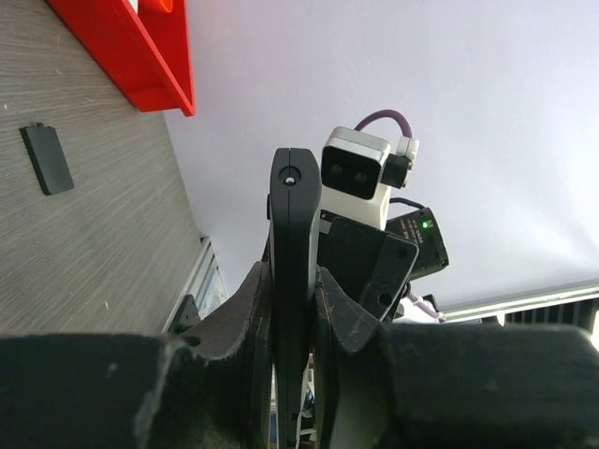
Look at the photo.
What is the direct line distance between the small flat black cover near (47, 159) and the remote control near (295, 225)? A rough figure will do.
31 cm
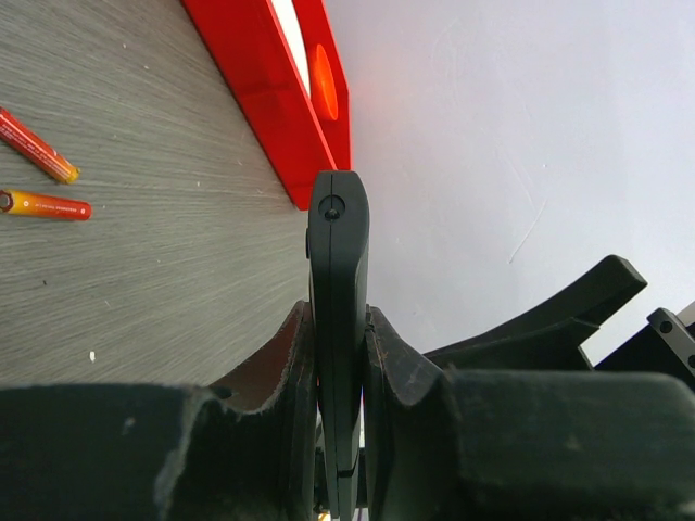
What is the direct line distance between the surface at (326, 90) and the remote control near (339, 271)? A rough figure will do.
60 cm
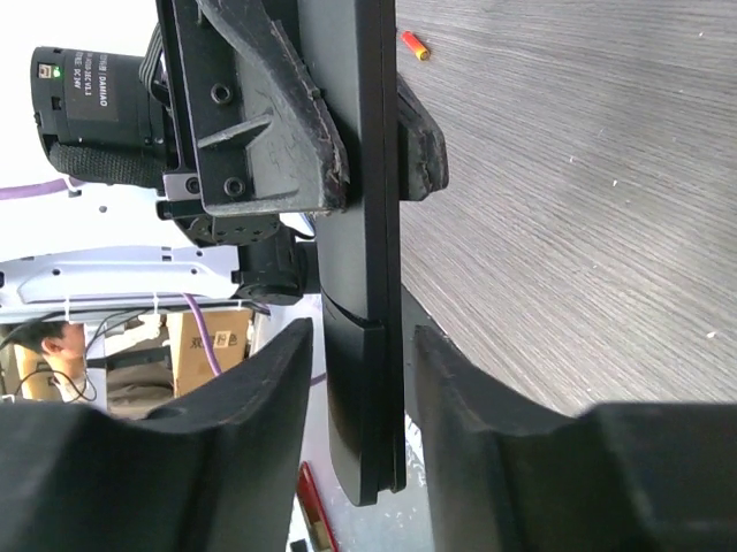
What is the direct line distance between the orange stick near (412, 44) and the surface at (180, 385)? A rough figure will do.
86 cm
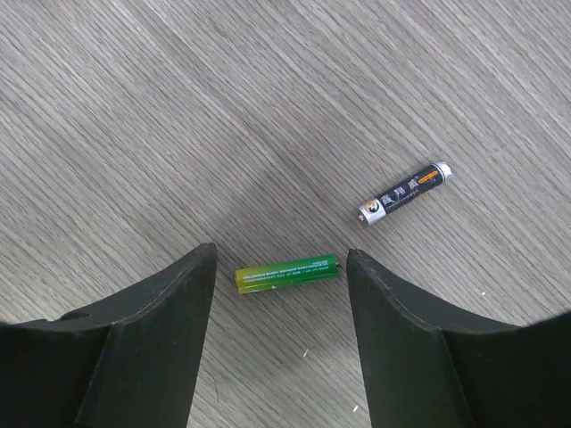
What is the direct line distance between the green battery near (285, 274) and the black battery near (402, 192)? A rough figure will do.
6 cm
